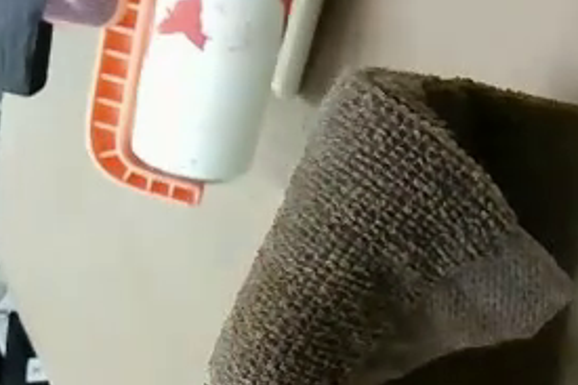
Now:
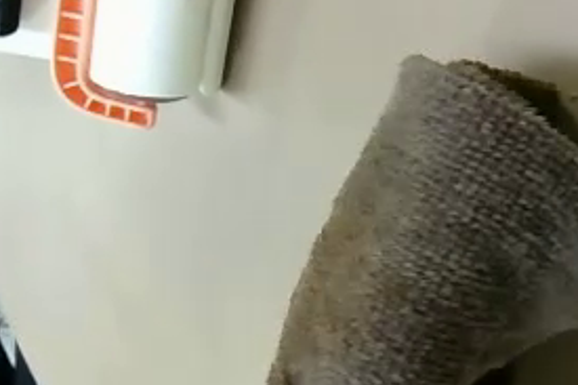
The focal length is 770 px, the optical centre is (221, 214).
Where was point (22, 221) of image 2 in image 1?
[45, 215]
